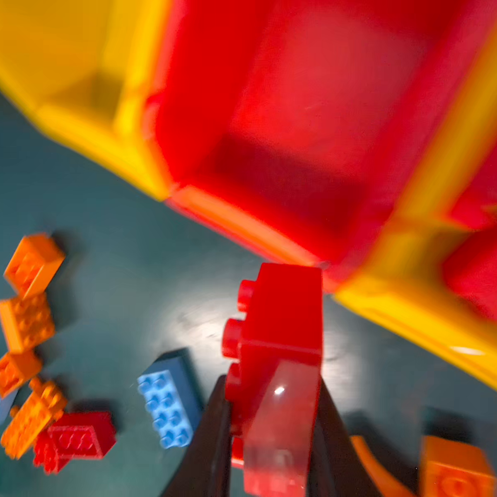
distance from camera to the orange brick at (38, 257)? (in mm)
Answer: Close to 249 mm.
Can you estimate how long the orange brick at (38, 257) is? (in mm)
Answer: About 58 mm.
